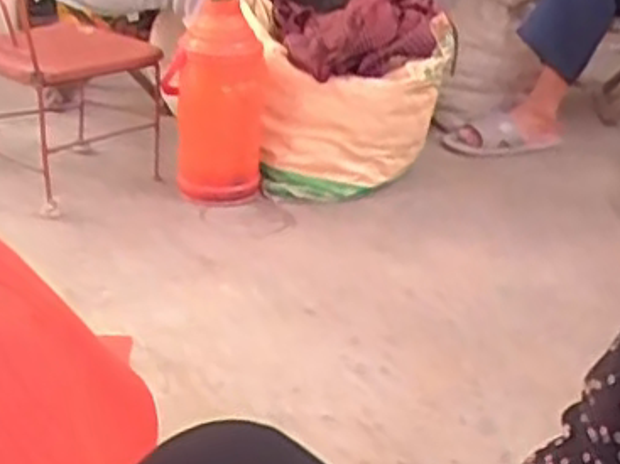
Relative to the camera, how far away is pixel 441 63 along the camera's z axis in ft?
5.651

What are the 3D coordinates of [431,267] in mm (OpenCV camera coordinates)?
(202, 59, 1575)

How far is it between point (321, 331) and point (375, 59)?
52.5 centimetres

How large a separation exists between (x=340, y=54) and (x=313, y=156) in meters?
0.197

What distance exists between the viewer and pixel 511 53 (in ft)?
6.741

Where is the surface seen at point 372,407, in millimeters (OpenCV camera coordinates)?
(77, 216, 1161)

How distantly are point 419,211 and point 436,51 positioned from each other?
0.950 ft

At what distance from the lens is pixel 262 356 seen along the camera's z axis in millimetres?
1275

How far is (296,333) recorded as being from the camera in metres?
1.342

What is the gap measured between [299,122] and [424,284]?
39.1cm

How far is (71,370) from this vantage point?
2.823 feet

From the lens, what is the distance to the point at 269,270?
149.3 cm

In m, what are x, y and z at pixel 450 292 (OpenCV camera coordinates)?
(0.223, 0.097, 1.512)

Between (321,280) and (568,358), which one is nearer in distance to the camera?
(568,358)

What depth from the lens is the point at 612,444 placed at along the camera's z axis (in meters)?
0.328

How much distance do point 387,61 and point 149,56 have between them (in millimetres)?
429

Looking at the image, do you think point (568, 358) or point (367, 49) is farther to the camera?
point (367, 49)

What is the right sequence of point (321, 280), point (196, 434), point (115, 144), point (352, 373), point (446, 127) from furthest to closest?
1. point (446, 127)
2. point (115, 144)
3. point (321, 280)
4. point (352, 373)
5. point (196, 434)

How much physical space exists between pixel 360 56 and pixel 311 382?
64.2 centimetres

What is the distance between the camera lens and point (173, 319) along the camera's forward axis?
132.6 centimetres

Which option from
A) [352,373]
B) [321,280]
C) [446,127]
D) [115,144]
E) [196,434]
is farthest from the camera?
[446,127]

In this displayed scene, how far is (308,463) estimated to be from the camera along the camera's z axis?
45.4 cm

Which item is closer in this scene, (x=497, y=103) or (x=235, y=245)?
(x=235, y=245)
